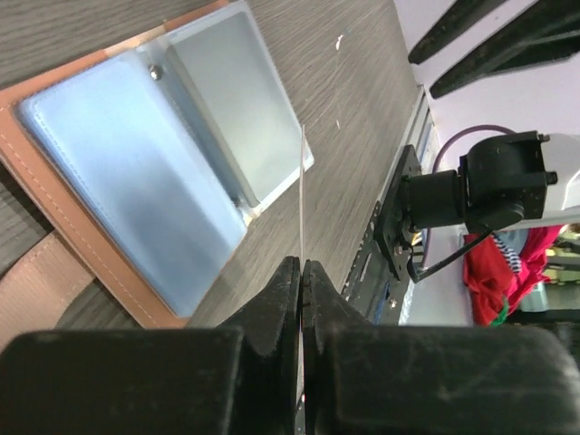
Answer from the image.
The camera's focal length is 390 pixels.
The depth of the point at (250,243) is 22 centimetres.
The distance between the camera and the point at (521,99) comes out to 62 centimetres.
Of the point at (169,200) and the point at (462,295), the one sitting further away is the point at (462,295).
